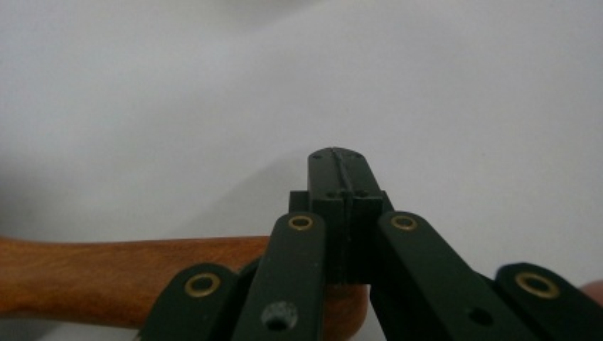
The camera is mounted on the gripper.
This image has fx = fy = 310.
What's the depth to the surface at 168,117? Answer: It's roughly 0.125 metres from the lens.
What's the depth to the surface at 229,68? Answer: It's roughly 0.140 metres from the lens.
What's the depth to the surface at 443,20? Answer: It's roughly 0.173 metres from the lens.
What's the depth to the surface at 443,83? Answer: It's roughly 0.151 metres from the lens.
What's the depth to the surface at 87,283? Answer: It's roughly 0.076 metres from the lens.
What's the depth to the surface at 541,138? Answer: It's roughly 0.143 metres from the lens.
